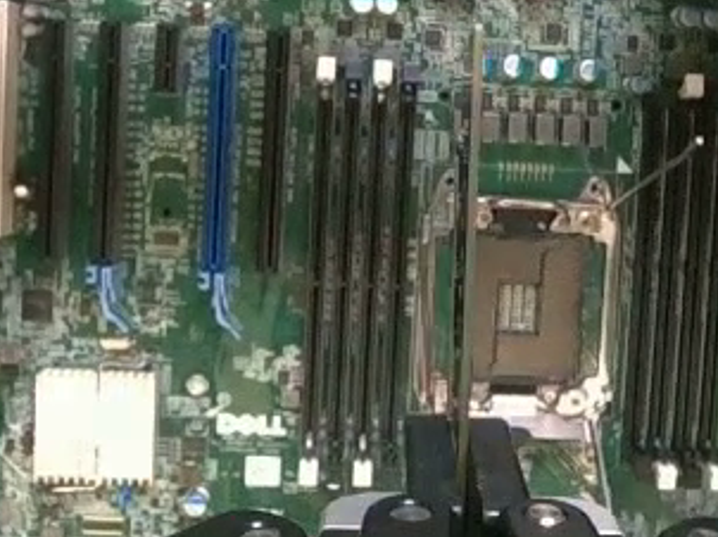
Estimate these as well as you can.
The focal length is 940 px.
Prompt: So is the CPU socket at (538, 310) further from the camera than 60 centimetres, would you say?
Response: No.

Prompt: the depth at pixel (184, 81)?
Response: 34.7 centimetres.

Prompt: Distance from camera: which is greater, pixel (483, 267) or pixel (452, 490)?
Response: Pixel (483, 267).

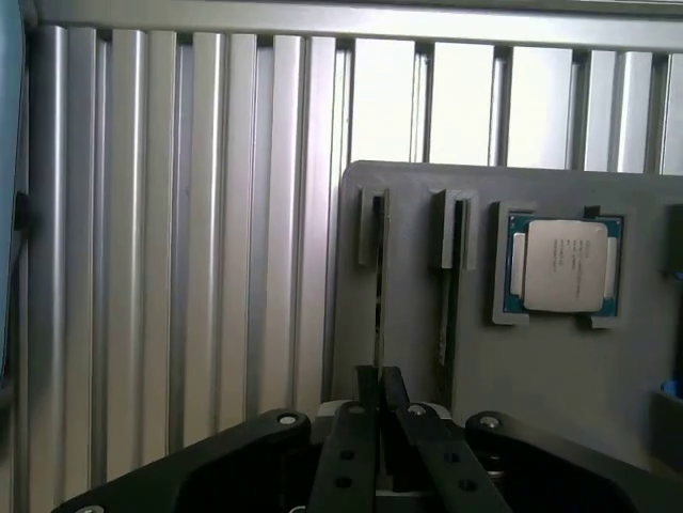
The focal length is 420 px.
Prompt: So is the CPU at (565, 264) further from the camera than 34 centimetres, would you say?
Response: No.

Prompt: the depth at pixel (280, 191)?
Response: 21.2 centimetres.

